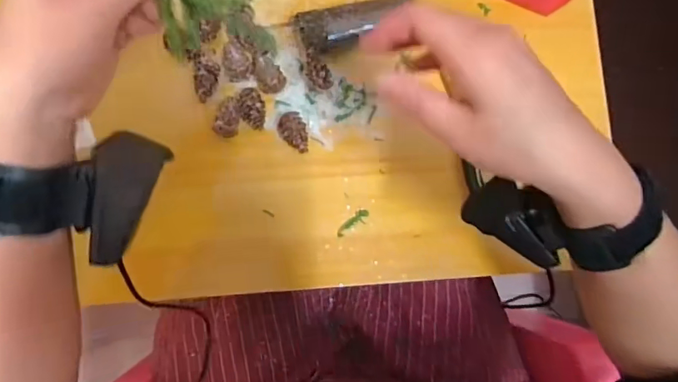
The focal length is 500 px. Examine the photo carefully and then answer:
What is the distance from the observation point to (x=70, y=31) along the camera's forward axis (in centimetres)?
22.6

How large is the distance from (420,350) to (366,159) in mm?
185

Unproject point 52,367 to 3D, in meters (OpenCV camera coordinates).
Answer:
(-0.170, 0.104, 0.294)

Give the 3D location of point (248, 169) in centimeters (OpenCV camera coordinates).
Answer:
(-7.8, -1.8, 42.9)

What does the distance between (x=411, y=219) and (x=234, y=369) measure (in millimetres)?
212

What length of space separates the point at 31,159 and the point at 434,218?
1.023ft

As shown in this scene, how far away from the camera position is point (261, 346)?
46.4 centimetres

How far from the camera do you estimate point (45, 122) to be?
242 millimetres

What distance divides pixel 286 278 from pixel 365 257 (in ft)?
0.23

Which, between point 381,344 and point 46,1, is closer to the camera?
point 46,1

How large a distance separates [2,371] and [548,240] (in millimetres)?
320

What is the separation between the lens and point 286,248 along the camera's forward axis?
0.43m

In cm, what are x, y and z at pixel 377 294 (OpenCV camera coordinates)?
(3.7, 9.9, 48.0)

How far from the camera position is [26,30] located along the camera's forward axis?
220mm

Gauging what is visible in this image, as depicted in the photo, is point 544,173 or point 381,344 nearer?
point 544,173

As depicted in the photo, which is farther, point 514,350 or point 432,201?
point 514,350

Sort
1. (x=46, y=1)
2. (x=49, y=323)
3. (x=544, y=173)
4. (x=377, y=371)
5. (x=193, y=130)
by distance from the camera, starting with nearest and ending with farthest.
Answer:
(x=46, y=1)
(x=544, y=173)
(x=49, y=323)
(x=193, y=130)
(x=377, y=371)

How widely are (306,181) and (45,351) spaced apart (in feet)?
0.74

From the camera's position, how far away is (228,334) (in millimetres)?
460

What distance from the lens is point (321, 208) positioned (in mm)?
430

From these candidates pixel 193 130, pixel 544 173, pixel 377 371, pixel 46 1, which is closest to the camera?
pixel 46 1

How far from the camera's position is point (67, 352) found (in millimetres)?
303

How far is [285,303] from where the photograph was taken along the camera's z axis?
47.6cm
